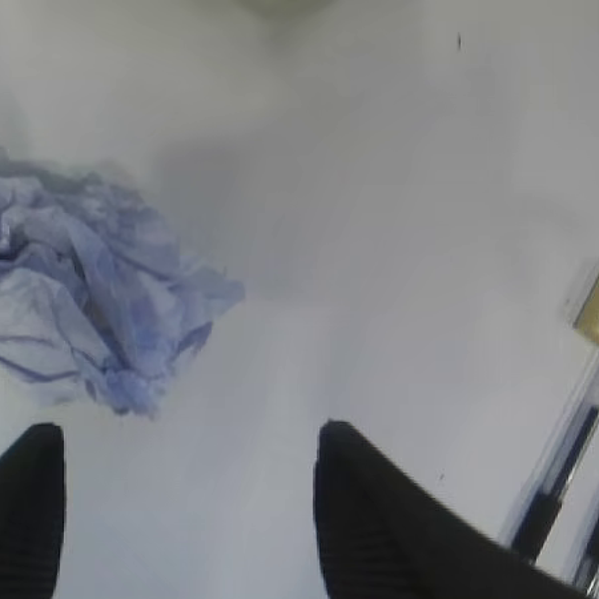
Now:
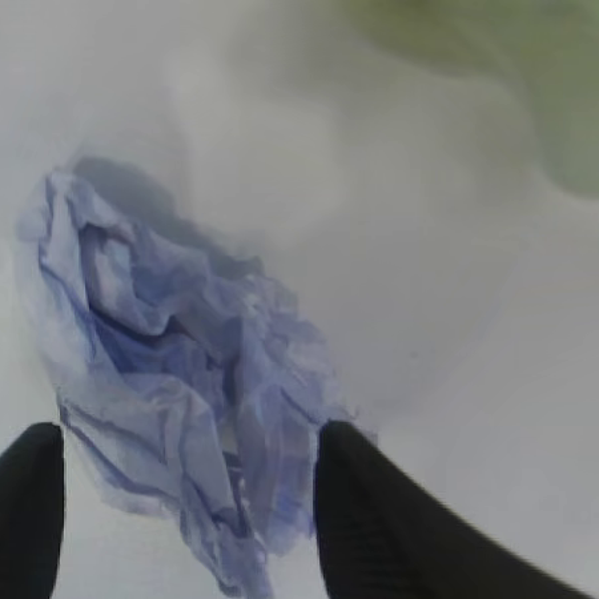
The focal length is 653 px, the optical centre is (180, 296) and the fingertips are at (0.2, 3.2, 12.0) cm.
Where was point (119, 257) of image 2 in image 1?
out of view
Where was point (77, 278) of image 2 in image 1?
out of view
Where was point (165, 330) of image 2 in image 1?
[12, 242]
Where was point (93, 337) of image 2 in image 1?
out of view
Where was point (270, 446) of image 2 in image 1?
[117, 296]
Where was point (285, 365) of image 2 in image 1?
[136, 245]
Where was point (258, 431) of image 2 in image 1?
[104, 289]
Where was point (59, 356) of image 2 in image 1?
out of view
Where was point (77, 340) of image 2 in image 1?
out of view
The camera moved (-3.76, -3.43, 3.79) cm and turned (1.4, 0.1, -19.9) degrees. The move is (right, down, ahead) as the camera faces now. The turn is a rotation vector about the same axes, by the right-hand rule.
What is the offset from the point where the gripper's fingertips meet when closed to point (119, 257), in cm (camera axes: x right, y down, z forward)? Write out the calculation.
Same point in image 1: out of view, so can't triangulate
Estimated depth ≈ 15.1 cm
Right of the camera = (x - centre x) · depth / focal length = (119 - 180) · 15.1 / 653 = -1.4 cm
Down from the camera = (y - centre y) · depth / focal length = (257 - 296) · 15.1 / 653 = -0.9 cm
From the fingertips = (right, down, depth) - fingertips = (-1.4, -0.9, 15.1) - (0.2, 3.2, 12.0) = (-1.6, -4.1, 3.1) cm
Would closing now pinch that exact spot? no
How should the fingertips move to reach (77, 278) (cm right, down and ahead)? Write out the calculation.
Same point in image 1: out of view, so can't triangulate
Estimated depth ≈ 14.3 cm
Right of the camera = (x - centre x) · depth / focal length = (77 - 180) · 14.3 / 653 = -2.3 cm
Down from the camera = (y - centre y) · depth / focal length = (278 - 296) · 14.3 / 653 = -0.4 cm
From the fingertips = (right, down, depth) - fingertips = (-2.3, -0.4, 14.3) - (0.2, 3.2, 12.0) = (-2.5, -3.6, 2.3) cm
Would closing now pinch that exact spot? no
